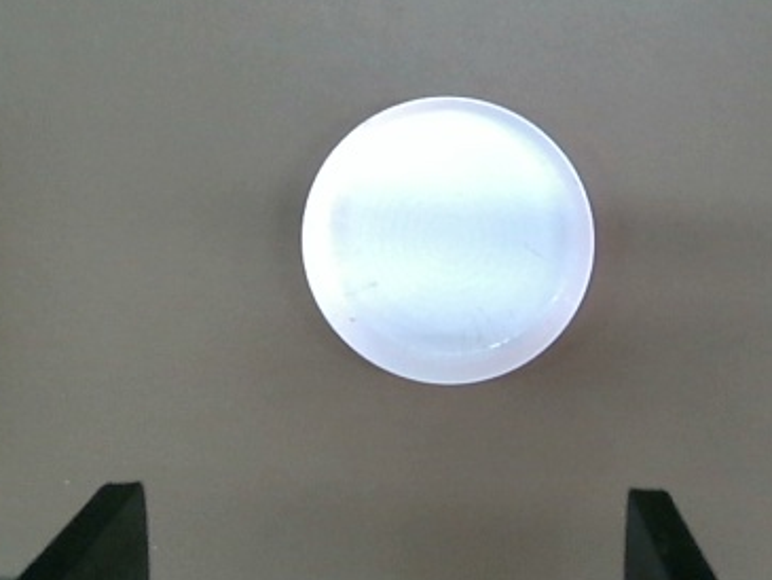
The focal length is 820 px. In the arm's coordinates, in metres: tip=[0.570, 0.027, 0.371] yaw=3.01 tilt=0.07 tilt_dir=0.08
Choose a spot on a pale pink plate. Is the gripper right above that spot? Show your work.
Pale pink plate: pixel (447, 238)
Spot straight below the gripper: (461, 228)
Offset right in the image ~ -0.009 m
Offset up in the image ~ -0.006 m
Image right, in the arm's axes = (cos(yaw), sin(yaw)) = (cos(3.01), sin(3.01)) = (-0.991, 0.131)
Image up, in the arm's axes = (-sin(yaw), cos(yaw)) = (-0.131, -0.991)
Move = offset right * image right + offset up * image up = -0.009 * (-0.991, 0.131) + (-0.006) * (-0.131, -0.991) = (0.010, 0.005) m
Goal = tip + move = (0.570, 0.027) + (0.010, 0.005) = (0.580, 0.032) m
Distance to move = sqrt(0.010**2 + 0.005**2) = 0.011 m
Lined up (within 0.02 m)? 0.011 < 0.02, so yes
